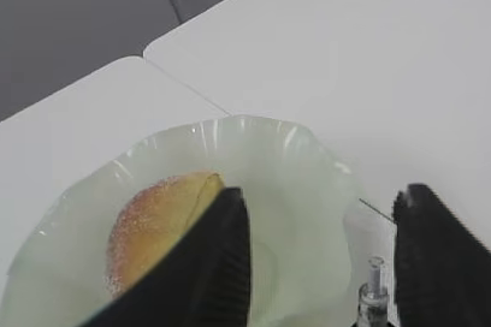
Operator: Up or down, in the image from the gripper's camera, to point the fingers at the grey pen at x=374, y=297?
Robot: down
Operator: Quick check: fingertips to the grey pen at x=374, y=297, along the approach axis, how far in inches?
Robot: 3 inches
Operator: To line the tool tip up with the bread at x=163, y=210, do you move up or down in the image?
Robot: down
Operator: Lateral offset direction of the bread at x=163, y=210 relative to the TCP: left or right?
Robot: left
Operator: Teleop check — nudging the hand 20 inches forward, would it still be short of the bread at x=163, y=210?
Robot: no
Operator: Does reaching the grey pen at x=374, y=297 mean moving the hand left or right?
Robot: right
